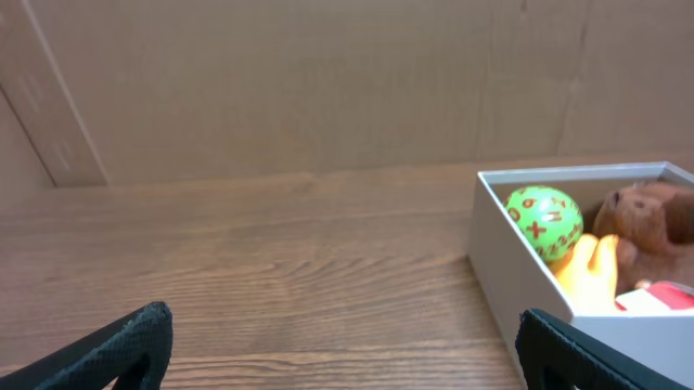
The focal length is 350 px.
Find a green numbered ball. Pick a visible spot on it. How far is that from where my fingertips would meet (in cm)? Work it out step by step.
Where the fingertips would meet: pixel (344, 321), depth: about 9.5 cm
Green numbered ball: pixel (543, 210), depth: about 28.0 cm
Ahead = object depth - fingertip depth = 28.0 - 9.5 = 18.5 cm
Right of the fingertips: about 15.8 cm
Down from the fingertips: about -2.2 cm
Distance = sqrt(ahead^2 + right^2 + down^2) = sqrt(18.5^2 + 15.8^2 + (-2.2)^2) = 24.4 cm
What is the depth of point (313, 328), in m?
0.327
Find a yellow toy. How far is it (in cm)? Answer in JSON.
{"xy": [583, 271], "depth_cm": 27.7}
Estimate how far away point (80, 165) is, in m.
0.617
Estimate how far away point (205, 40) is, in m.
0.517
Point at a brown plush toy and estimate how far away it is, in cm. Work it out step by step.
Location: (646, 210)
Opposite edges: (643, 183), (643, 280)
Size in the image = 280 - 183 = 97 px
Real size: about 8.2 cm
Distance = focal length * real size / size in the image = 350 * 8.2 / 97 = 29.6 cm
